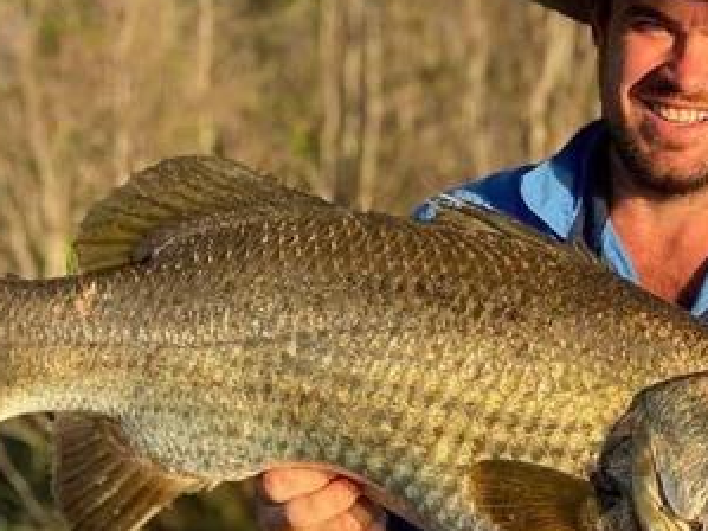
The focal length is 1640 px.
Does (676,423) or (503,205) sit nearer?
(676,423)

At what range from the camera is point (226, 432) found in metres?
2.43

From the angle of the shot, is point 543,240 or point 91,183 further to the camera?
point 91,183

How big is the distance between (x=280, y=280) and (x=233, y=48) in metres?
10.8

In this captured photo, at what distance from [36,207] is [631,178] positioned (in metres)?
6.96

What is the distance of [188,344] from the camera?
2463mm

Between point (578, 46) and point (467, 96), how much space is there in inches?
54.0

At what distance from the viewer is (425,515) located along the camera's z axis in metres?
2.34

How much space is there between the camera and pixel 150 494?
99.9 inches

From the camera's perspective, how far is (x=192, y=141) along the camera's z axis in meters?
9.90

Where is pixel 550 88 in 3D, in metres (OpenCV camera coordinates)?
(1.19, -1.07, 9.88)

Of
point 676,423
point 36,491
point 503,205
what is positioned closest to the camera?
point 676,423

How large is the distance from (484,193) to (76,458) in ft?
3.31

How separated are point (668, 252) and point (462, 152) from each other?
841 centimetres

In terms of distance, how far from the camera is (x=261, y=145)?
10977 millimetres

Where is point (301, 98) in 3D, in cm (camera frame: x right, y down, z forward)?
(-47, -151, 1500)

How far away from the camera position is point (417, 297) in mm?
2379

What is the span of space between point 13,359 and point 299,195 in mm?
496

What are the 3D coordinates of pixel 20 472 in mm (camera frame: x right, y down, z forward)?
(-1890, 1178, 9594)

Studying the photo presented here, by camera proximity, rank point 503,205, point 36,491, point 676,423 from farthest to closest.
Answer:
point 36,491, point 503,205, point 676,423

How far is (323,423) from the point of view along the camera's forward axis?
2376mm

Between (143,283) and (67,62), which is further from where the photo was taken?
(67,62)

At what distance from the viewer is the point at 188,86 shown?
1008cm
